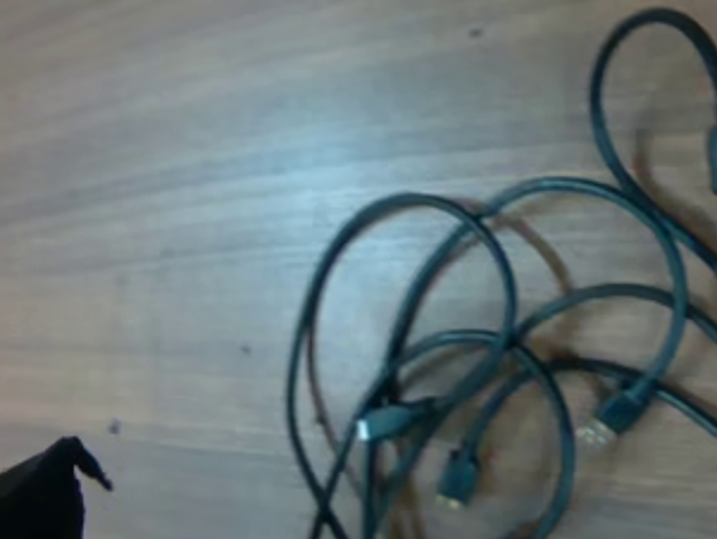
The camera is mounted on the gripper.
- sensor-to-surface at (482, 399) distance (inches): 14
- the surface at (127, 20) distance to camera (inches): 21
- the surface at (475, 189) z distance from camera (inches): 14
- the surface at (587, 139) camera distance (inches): 13
